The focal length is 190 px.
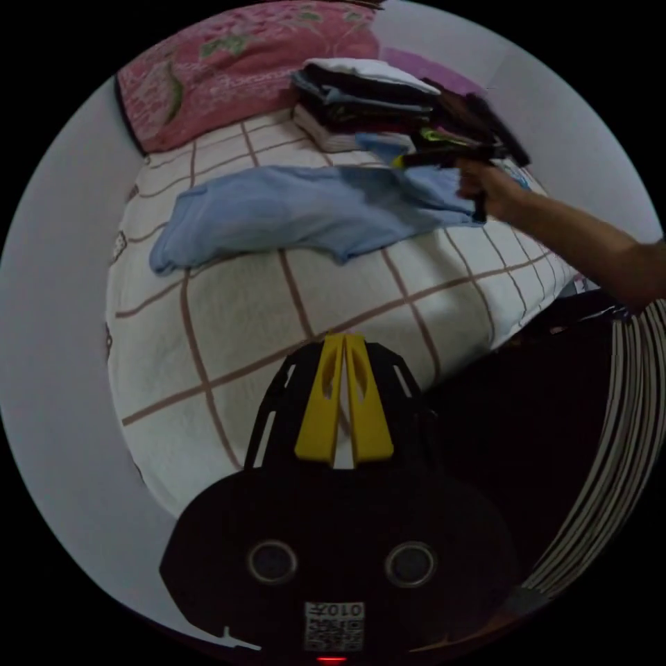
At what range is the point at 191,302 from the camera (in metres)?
0.30

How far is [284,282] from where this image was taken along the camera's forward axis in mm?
336

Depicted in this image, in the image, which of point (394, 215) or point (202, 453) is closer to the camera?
point (202, 453)

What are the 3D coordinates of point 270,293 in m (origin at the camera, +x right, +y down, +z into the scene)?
(-0.118, -0.082, 0.330)

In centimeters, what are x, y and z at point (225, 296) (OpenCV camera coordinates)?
(-20.3, -7.9, 31.6)

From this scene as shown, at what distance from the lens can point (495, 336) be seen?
39.1 cm

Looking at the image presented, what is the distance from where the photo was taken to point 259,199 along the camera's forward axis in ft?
1.10

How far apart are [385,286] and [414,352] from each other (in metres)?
0.13

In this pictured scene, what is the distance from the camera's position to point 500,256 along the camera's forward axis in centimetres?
43.6

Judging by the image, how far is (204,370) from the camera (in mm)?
294

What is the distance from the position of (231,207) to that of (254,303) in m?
0.23

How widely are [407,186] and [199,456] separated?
2.502 ft

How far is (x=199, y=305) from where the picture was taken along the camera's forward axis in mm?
304

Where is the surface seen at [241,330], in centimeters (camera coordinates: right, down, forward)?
(-16.5, -1.6, 31.4)

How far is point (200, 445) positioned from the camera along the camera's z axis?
27.3 cm

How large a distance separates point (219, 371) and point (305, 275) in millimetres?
229

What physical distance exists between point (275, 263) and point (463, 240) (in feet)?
1.56

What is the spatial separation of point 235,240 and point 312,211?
170mm

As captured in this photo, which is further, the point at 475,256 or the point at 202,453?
the point at 475,256

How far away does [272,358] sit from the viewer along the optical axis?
31.6 cm
